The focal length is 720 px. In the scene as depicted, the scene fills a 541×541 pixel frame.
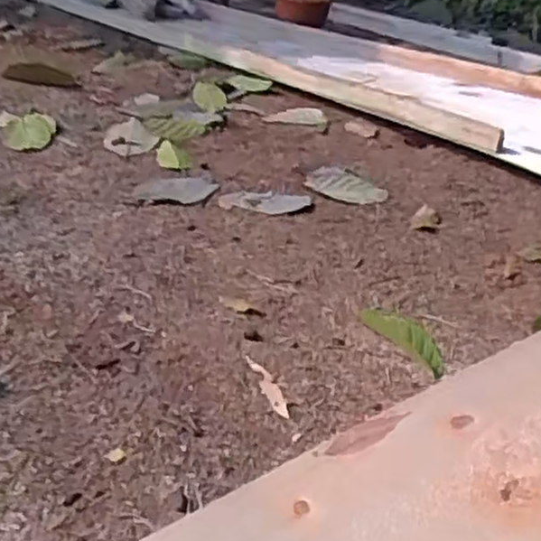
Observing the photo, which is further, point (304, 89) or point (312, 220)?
point (304, 89)

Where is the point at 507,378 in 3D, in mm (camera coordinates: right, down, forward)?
(300, 137, 902)

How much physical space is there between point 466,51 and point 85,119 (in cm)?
140.0

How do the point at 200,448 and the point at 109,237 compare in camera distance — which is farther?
the point at 109,237

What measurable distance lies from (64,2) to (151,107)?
0.931m

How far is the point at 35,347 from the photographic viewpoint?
99.8cm

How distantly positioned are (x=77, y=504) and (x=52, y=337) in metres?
0.313

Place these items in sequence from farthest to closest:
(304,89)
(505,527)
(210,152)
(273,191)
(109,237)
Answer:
(304,89) → (210,152) → (273,191) → (109,237) → (505,527)

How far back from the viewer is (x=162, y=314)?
43.12 inches

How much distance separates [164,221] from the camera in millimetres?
1359

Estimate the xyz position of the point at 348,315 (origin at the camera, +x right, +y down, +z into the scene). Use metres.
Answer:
(0.121, 0.071, 1.123)

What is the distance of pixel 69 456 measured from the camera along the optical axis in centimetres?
83.2

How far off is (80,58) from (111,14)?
37.9cm

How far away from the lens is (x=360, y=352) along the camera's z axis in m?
1.044

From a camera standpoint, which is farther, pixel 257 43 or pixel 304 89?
pixel 257 43

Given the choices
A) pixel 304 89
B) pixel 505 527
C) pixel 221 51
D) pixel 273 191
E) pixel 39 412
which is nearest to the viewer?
pixel 505 527

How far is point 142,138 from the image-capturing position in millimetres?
1676

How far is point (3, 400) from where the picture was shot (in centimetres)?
89.8

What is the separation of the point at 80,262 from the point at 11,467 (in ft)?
1.498

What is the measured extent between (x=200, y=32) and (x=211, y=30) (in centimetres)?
4.6

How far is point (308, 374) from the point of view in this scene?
0.997 m

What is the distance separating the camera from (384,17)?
108.81 inches

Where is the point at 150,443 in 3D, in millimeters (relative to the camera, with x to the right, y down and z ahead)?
(-145, 208, 862)
